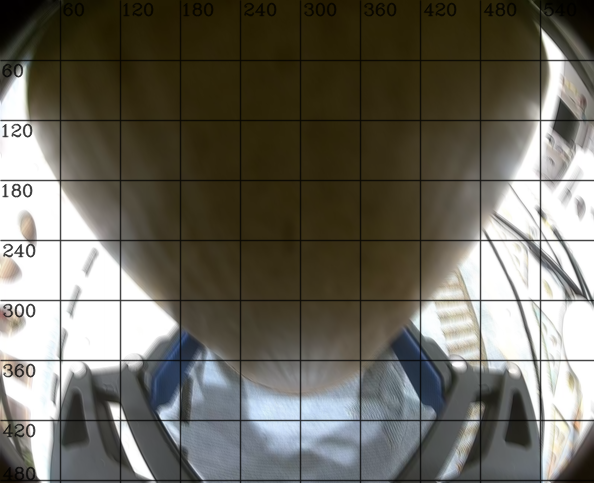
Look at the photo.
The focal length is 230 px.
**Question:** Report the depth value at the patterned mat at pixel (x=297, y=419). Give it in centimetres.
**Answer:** 8.3

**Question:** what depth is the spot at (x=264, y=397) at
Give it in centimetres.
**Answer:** 9.1

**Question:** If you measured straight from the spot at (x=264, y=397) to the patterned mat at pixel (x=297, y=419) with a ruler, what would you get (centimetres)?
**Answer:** 1.9

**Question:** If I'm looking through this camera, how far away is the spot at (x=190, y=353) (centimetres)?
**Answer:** 8.8

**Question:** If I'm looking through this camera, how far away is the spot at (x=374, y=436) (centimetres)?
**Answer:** 7.5

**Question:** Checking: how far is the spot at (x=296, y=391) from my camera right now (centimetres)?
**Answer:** 9.2

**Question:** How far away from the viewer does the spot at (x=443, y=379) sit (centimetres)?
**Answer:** 6.0

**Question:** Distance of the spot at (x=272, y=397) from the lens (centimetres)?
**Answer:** 9.2

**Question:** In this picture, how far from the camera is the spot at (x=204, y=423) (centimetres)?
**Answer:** 8.0

